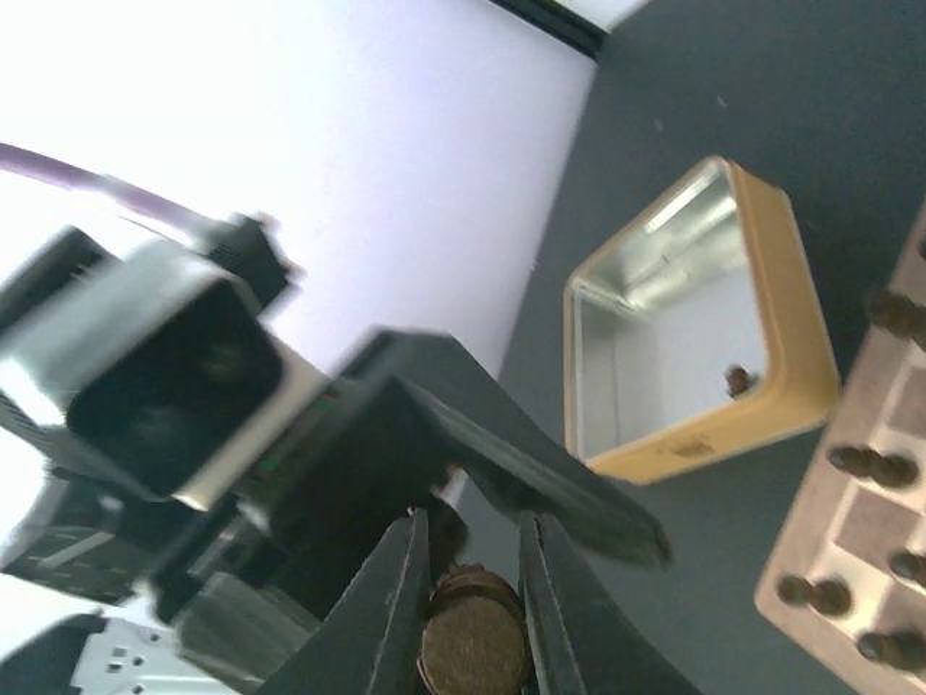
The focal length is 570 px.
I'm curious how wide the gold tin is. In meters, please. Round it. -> Around 0.19 m, I'd say.
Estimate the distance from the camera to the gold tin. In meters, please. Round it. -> 0.43 m.
